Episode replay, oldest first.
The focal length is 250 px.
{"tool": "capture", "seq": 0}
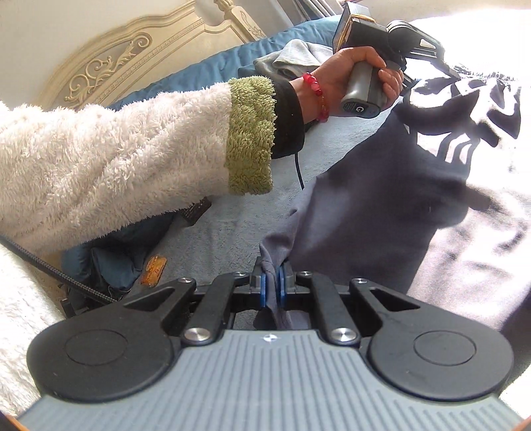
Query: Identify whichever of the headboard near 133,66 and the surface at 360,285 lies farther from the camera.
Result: Of the headboard near 133,66 and the surface at 360,285, the camera is farther from the headboard near 133,66.
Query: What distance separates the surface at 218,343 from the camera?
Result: From the look of it, the surface at 218,343 is 0.055 m from the camera.
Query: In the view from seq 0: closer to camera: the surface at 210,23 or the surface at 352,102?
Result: Of the surface at 210,23 and the surface at 352,102, nearest the camera position is the surface at 352,102.
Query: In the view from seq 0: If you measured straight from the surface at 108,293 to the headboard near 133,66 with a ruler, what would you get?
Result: From the surface at 108,293 to the headboard near 133,66 it is 0.969 m.
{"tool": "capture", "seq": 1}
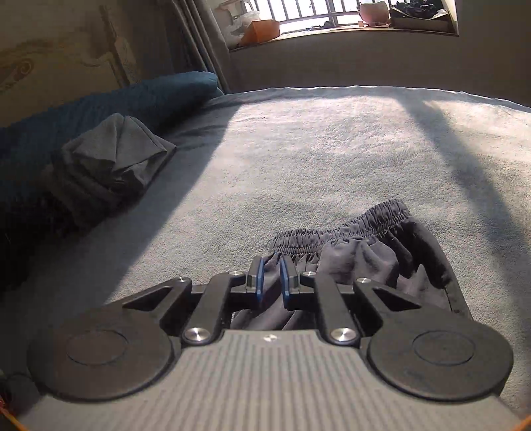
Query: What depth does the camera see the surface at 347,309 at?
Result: Measured from the camera, the surface at 347,309 is 0.069 m away.
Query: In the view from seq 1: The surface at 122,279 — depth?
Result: Looking through the camera, the surface at 122,279 is about 0.315 m away.
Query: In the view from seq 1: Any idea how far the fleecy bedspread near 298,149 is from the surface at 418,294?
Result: The fleecy bedspread near 298,149 and the surface at 418,294 sit about 0.336 m from each other.
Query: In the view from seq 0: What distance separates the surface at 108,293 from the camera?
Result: From where the picture was taken, the surface at 108,293 is about 0.667 m away.
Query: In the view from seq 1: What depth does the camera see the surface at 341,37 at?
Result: The picture puts the surface at 341,37 at a depth of 1.090 m.
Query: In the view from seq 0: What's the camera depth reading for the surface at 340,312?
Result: In camera coordinates, the surface at 340,312 has a depth of 0.069 m.
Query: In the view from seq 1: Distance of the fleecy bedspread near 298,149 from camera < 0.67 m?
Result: Yes.
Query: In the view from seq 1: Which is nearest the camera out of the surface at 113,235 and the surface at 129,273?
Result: When the surface at 113,235 and the surface at 129,273 are compared by distance to the camera, the closer is the surface at 129,273.
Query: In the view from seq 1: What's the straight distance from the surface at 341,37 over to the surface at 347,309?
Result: The straight-line distance between the surface at 341,37 and the surface at 347,309 is 1.455 m.
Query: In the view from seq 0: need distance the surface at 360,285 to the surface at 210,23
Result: From the surface at 360,285 to the surface at 210,23 it is 1.547 m.
